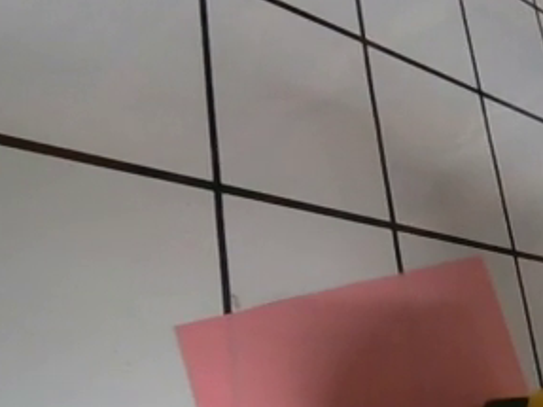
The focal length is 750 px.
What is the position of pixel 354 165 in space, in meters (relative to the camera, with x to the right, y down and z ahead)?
(0.038, -0.017, 0.342)

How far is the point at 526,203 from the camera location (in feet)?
1.426

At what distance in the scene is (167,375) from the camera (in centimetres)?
24.0

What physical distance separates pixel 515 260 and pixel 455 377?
9.8 cm

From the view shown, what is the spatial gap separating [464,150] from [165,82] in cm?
19.2

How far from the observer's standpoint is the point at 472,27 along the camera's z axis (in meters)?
0.464

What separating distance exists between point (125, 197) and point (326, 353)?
0.099 metres

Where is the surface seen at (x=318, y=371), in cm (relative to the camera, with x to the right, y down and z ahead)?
(1.8, 6.4, 28.3)

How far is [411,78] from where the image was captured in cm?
39.9

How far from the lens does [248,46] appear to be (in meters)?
0.323

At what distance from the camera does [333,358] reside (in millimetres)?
291

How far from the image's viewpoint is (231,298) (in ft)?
0.881

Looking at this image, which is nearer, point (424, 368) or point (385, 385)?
point (385, 385)

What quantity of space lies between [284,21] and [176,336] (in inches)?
6.43

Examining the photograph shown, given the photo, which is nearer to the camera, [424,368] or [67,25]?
[67,25]

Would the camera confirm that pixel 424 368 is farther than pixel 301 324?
Yes

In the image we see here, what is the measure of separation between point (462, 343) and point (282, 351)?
11.3cm

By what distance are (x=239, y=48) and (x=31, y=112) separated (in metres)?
0.105

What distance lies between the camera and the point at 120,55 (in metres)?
0.275

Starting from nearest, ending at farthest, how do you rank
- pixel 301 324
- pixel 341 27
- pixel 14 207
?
pixel 14 207 < pixel 301 324 < pixel 341 27

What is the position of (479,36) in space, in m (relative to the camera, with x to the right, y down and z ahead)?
(0.129, -0.103, 0.468)

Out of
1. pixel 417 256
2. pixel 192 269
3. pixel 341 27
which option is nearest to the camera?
pixel 192 269

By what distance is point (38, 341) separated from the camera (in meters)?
0.217
